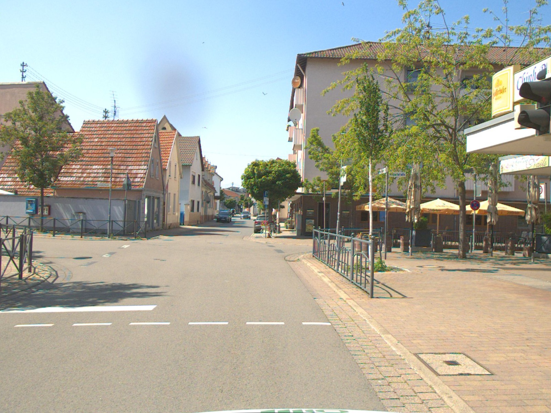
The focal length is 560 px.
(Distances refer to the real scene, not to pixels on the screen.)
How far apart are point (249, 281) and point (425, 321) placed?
18.4ft

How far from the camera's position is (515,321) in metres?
7.46

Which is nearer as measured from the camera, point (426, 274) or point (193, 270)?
point (426, 274)

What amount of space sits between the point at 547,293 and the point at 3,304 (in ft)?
31.2

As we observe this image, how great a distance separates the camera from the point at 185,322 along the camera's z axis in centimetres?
744

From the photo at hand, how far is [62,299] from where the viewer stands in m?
9.76

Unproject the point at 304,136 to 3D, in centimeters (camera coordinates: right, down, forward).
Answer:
(208, -481, 4017)

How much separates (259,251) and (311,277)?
8.78 meters

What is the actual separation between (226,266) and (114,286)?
464 centimetres

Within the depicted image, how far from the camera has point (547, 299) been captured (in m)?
9.33

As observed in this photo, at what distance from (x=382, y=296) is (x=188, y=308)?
3.46 metres

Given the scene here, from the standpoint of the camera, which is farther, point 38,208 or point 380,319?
point 38,208

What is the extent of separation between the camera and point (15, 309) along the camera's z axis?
8.71 metres

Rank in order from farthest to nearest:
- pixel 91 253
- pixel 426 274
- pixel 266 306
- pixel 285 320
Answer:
pixel 91 253 → pixel 426 274 → pixel 266 306 → pixel 285 320

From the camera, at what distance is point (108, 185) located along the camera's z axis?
30166 mm

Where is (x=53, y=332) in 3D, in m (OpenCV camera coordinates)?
(-2.73, 1.48, 6.84)

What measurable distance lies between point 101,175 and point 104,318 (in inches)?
1242

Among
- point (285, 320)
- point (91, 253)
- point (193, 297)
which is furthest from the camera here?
point (91, 253)

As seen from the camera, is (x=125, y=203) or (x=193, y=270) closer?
(x=193, y=270)

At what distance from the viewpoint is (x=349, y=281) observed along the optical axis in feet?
38.9

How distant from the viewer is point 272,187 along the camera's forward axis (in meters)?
36.6

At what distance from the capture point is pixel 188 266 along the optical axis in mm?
15724

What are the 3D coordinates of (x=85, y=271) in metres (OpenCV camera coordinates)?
(-5.10, 1.67, 14.94)
